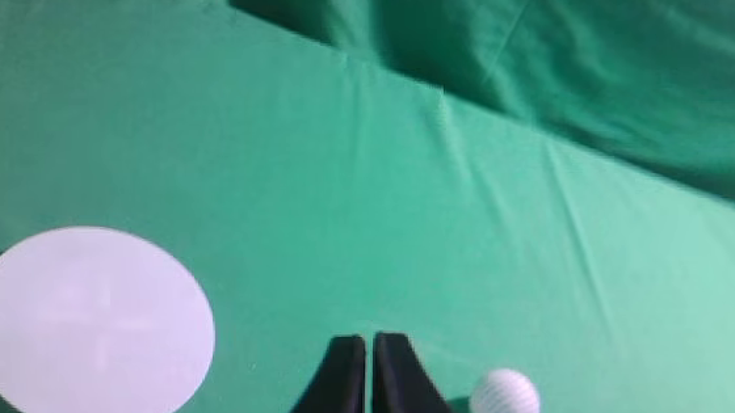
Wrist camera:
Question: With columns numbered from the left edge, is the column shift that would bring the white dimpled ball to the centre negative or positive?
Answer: negative

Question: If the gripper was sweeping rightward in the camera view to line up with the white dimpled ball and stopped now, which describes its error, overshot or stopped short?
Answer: stopped short

